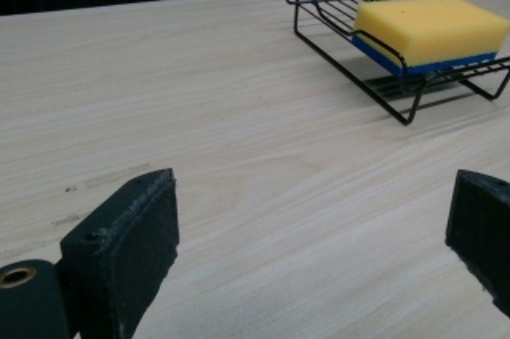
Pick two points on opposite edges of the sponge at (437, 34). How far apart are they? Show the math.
Real span: about 13.0 cm
Edges: (352, 41), (508, 29)
Span in the image = sqrt((508 - 352)^2 + (41 - 29)^2) = 156 px
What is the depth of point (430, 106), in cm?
31.1
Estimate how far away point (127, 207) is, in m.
0.08
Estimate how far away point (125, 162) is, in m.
0.24
